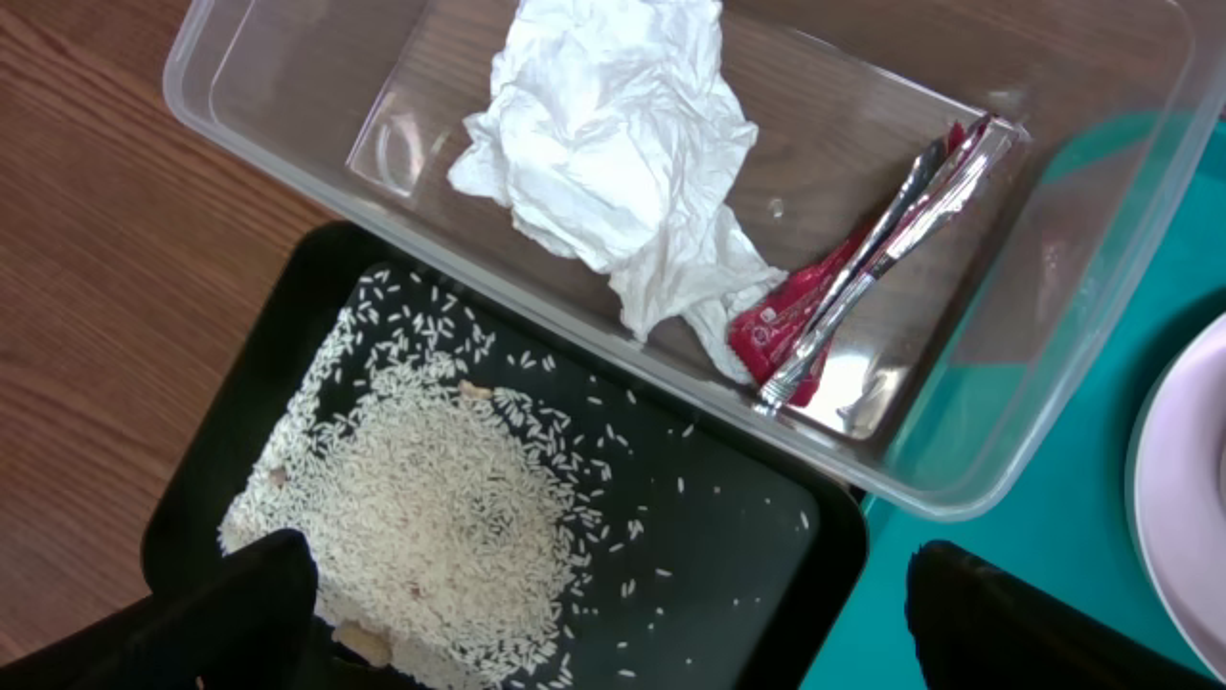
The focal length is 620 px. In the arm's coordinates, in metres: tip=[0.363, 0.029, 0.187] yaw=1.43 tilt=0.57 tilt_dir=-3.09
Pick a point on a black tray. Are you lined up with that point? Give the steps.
Black tray: at (725, 537)
Spot straight below the gripper: (661, 462)
Gap right in the image: about 0.029 m
Gap up in the image: about -0.033 m
Image right, in the arm's axes = (cos(yaw), sin(yaw)) = (cos(1.43), sin(1.43)) = (0.140, 0.990)
Image up, in the arm's axes = (-sin(yaw), cos(yaw)) = (-0.990, 0.140)
Move = gap right * image right + gap up * image up = 0.029 * (0.140, 0.990) + (-0.033) * (-0.990, 0.140) = (0.037, 0.024) m
New position = tip + move = (0.363, 0.029) + (0.037, 0.024) = (0.400, 0.053) m
Distance to move = sqrt(0.037^2 + 0.024^2) = 0.044 m
Lined up (within 0.02 m)? 0.044 >= 0.02, so no
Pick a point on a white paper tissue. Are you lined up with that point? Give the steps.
White paper tissue: at (615, 135)
Spot straight below the gripper: (661, 462)
Gap right in the image: about -0.019 m
Gap up in the image: about 0.141 m
Image right, in the arm's axes = (cos(yaw), sin(yaw)) = (cos(1.43), sin(1.43)) = (0.140, 0.990)
Image up, in the arm's axes = (-sin(yaw), cos(yaw)) = (-0.990, 0.140)
Move = gap right * image right + gap up * image up = -0.019 * (0.140, 0.990) + 0.141 * (-0.990, 0.140) = (-0.142, 0.001) m
New position = tip + move = (0.363, 0.029) + (-0.142, 0.001) = (0.221, 0.030) m
Distance to move = sqrt((-0.142)^2 + 0.001^2) = 0.142 m
Lined up (within 0.02 m)? 0.142 >= 0.02, so no
